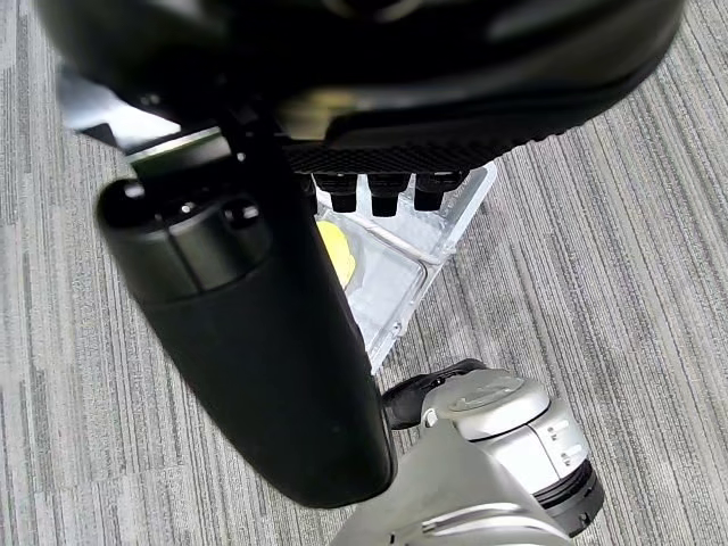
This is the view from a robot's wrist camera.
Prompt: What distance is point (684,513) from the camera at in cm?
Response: approximately 53.0 cm

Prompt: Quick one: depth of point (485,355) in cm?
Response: approximately 61.8 cm

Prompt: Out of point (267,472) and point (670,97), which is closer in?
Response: point (267,472)

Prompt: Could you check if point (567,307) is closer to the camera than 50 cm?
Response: nope

